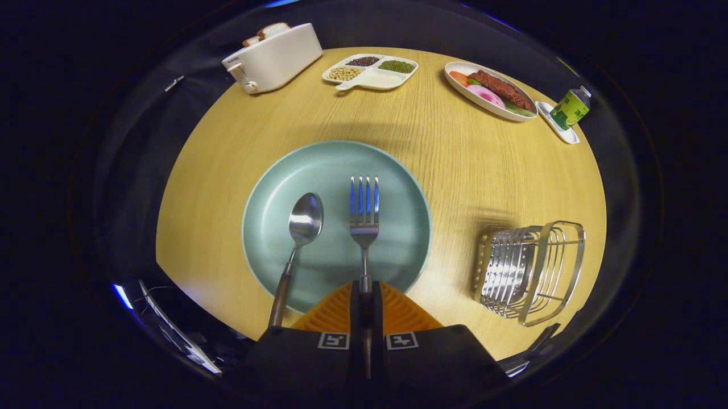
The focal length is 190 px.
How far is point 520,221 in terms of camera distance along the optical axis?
0.604 feet

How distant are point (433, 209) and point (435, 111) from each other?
0.174m

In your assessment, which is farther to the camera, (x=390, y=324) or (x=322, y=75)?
(x=322, y=75)

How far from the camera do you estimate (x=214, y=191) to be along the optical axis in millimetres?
230

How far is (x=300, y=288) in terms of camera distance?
0.181 meters

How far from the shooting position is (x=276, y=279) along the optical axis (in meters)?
0.181

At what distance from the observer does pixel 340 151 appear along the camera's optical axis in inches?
7.87

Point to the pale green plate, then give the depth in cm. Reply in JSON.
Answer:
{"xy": [335, 165], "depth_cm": 20.8}

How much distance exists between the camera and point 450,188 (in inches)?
7.91

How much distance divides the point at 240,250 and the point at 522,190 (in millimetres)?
399

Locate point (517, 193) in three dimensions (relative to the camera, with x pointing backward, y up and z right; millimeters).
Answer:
(-191, 28, 201)

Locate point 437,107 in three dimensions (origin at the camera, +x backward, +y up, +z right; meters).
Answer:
(-0.228, 0.185, 0.106)

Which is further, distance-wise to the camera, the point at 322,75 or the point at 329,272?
the point at 322,75

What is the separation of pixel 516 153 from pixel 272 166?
0.340 meters

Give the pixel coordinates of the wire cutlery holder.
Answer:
(532, 270)

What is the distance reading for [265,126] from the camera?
24.6 cm

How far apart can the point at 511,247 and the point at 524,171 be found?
0.164 meters

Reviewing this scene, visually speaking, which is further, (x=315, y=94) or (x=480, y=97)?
(x=315, y=94)

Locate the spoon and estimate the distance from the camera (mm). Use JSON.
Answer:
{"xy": [300, 238], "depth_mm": 192}

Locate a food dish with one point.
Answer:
(489, 90)

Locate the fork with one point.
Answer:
(364, 213)

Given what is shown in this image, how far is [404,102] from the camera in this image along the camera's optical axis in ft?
0.768

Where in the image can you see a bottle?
[570, 108]
